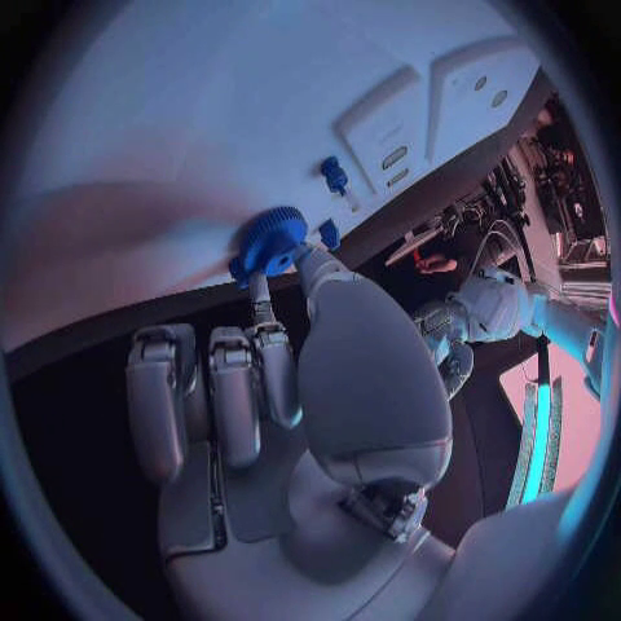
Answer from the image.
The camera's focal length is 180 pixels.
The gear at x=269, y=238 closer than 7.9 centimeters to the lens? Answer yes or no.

no

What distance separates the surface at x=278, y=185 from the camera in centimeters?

9.9

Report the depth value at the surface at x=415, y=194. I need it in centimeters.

21.9

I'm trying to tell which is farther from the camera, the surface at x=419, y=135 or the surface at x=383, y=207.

surface at x=383, y=207

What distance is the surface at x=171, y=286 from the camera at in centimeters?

12.5

